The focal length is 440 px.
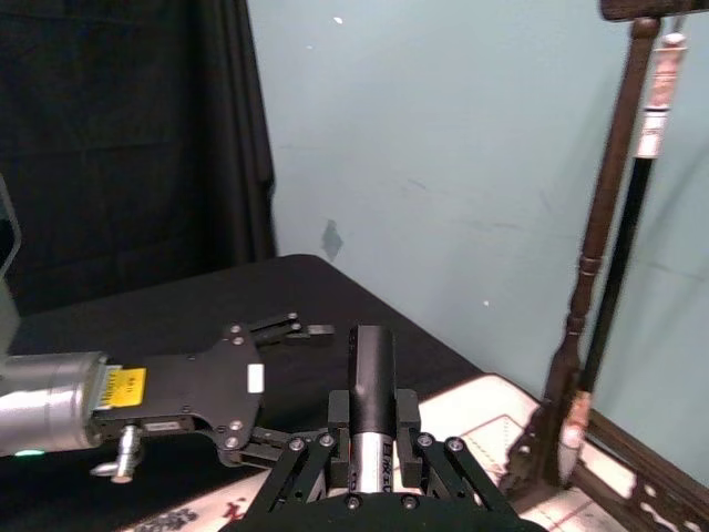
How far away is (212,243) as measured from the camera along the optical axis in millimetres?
895

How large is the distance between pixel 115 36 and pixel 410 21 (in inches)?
20.15

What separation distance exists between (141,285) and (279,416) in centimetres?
52.8

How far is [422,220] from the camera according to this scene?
0.527 meters

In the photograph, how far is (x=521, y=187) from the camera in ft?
1.312

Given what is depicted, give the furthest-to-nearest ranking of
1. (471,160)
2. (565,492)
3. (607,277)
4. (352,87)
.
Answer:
1. (352,87)
2. (471,160)
3. (565,492)
4. (607,277)

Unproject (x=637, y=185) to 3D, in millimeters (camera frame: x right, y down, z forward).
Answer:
(131, -37, 199)

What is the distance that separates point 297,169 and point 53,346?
0.456 metres

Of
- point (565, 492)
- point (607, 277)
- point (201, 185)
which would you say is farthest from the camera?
point (201, 185)

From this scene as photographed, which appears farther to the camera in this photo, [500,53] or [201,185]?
[201,185]

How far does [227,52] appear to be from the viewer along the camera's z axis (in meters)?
0.773

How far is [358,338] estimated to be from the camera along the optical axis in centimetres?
17.1

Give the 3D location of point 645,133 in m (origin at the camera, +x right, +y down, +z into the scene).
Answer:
(0.129, -0.058, 0.190)

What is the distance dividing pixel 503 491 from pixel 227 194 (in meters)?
0.705

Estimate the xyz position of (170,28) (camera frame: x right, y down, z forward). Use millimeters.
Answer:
(-313, -410, 744)

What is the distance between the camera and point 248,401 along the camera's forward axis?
0.865ft

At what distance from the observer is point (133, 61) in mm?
722

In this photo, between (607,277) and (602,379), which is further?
(602,379)

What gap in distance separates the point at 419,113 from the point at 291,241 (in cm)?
44.4

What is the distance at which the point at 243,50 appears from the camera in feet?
2.583

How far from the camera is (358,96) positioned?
0.577 metres

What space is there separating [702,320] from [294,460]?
30.7cm

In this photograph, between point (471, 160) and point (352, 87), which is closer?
point (471, 160)
